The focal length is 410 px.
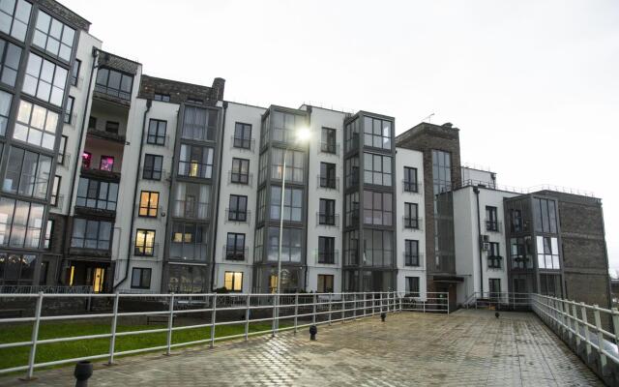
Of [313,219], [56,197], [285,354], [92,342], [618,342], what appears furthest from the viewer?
[313,219]

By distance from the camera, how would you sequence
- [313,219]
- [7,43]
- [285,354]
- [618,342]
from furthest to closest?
[313,219]
[7,43]
[285,354]
[618,342]

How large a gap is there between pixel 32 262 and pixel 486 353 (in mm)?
24433

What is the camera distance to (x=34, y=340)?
6.33 m

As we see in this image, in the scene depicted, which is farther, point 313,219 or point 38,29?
point 313,219

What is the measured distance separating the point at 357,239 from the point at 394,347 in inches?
910

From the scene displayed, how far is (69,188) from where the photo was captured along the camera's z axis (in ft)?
99.1

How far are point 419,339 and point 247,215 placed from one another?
2322 cm

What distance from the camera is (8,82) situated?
23844 millimetres

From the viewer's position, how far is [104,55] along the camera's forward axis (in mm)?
33562

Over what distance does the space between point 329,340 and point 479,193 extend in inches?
1247

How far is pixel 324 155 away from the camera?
3675 cm

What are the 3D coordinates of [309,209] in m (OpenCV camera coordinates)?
(0.04, 1.35, 35.19)

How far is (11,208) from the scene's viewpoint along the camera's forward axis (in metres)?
23.3

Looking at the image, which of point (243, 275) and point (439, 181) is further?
point (439, 181)

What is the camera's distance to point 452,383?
7.16 metres

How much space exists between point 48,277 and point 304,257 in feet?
59.0

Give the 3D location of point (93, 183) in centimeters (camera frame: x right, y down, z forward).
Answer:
(-1701, -80, 3266)

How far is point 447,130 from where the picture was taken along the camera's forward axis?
42.1m

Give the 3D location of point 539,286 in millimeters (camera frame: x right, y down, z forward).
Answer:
(19914, 8092, 35969)

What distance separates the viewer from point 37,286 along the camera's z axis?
2345 centimetres

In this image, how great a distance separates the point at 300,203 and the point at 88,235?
16.5 m

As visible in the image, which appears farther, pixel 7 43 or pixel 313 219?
pixel 313 219
